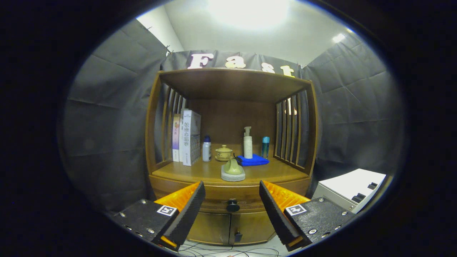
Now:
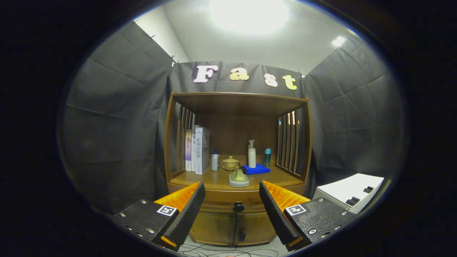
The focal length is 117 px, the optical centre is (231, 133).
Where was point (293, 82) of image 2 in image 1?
[291, 73]
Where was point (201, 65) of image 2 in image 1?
[196, 53]
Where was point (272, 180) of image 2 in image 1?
[271, 173]
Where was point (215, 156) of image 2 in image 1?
[207, 144]
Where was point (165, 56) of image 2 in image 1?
[160, 46]
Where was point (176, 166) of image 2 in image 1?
[161, 155]
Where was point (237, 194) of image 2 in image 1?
[232, 190]
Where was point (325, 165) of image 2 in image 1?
[325, 158]
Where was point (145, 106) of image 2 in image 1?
[136, 94]
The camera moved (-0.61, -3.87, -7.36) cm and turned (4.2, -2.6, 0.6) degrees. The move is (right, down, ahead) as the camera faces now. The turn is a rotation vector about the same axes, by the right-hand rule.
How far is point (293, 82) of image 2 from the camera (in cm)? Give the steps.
In image 1: (291, 73)
Lens distortion: too large to triangulate
Estimated depth ≈ 130.3 cm
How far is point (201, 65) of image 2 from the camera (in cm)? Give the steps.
In image 1: (196, 53)
Lens distortion: too large to triangulate
Estimated depth ≈ 138.3 cm
